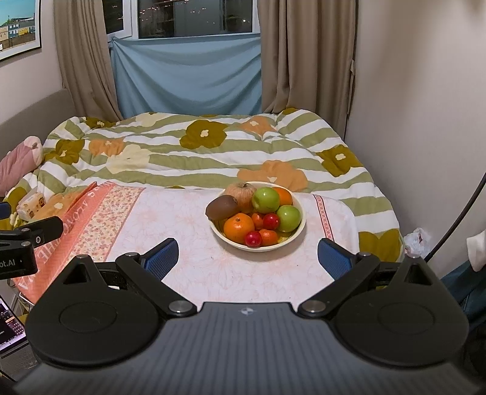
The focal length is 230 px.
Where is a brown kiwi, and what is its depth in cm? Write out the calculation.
Location: (222, 207)
Edge pixels: (207, 216), (236, 200)
Size in the image = sqrt((236 - 207)^2 + (216 - 200)^2) = 33 px
True size ≈ 6.4 cm
Depth = focal length * true size / size in the image = 230 * 6.4 / 33 = 44.6 cm
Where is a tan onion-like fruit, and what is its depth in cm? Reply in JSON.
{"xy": [241, 193], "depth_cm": 44.8}
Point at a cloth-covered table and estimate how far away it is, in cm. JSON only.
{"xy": [188, 267], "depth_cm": 38.2}
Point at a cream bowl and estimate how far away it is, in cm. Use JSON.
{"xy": [292, 237], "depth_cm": 39.7}
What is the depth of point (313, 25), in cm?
104.4
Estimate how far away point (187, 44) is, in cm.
132.3
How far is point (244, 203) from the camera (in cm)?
44.7
